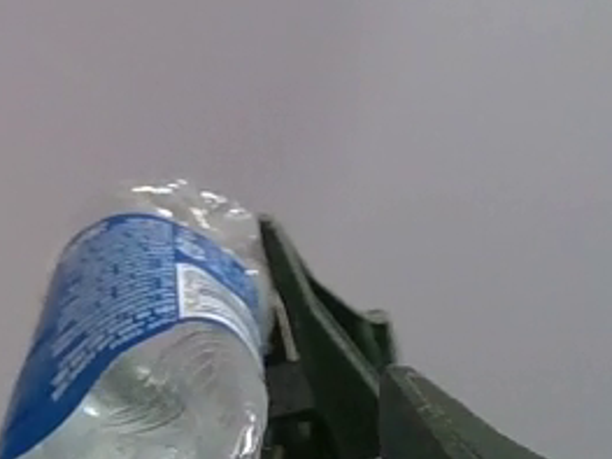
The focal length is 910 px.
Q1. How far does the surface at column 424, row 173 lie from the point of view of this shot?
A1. ~27.7 inches

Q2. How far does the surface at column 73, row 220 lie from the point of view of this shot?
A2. ~28.3 inches

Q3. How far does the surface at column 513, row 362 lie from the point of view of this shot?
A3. ~27.8 inches

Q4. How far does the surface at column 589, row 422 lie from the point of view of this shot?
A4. ~27.8 inches

